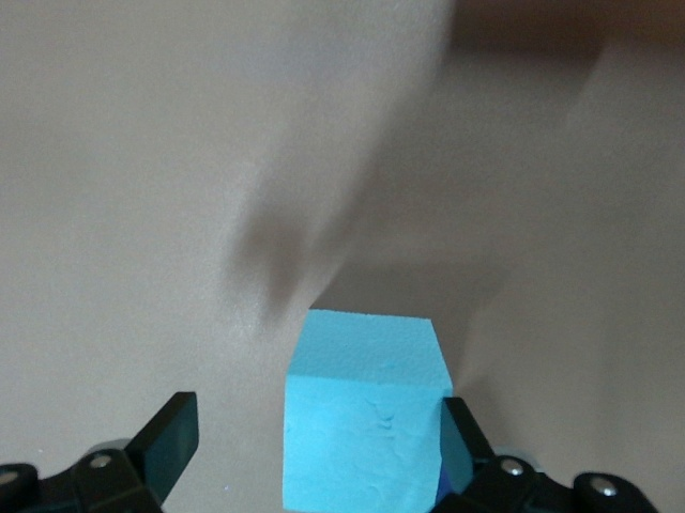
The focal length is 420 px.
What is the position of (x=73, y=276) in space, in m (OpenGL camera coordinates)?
(-0.133, -0.007, -0.201)

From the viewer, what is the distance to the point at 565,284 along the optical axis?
0.626ft

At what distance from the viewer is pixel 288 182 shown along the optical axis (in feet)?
0.60

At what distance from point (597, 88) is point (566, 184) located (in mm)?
40

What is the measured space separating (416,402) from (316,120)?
12.0 cm

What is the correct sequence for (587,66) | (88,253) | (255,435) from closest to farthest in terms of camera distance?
(587,66), (88,253), (255,435)

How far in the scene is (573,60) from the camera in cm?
16.6

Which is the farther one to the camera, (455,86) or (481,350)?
(481,350)

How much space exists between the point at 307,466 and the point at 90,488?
0.08 metres

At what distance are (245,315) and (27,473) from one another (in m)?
0.11

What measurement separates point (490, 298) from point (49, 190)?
8.29 inches

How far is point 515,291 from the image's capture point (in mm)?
193

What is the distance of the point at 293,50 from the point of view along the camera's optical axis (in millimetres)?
170

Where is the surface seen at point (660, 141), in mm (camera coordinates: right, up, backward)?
(132, 50, -173)

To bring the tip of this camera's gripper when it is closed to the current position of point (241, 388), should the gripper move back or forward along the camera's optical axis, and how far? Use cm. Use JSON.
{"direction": "forward", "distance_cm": 4.9}

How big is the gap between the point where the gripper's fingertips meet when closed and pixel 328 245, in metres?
0.07

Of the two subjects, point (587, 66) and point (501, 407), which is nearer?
point (587, 66)

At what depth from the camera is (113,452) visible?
0.11m

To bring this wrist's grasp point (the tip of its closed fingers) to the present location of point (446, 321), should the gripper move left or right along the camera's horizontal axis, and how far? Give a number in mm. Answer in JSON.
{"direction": "right", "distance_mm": 59}

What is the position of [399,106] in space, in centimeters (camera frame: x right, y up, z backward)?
(2.3, 6.5, -17.4)

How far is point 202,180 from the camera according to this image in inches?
7.30

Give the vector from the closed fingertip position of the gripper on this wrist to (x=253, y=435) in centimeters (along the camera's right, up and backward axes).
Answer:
(-3.9, -3.1, -5.6)

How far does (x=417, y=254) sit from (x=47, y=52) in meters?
0.18

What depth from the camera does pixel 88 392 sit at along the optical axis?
8.58 inches

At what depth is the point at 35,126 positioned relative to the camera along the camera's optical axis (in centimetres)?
18.2

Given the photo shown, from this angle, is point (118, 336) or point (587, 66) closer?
point (587, 66)

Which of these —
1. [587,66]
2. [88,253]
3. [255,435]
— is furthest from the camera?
[255,435]
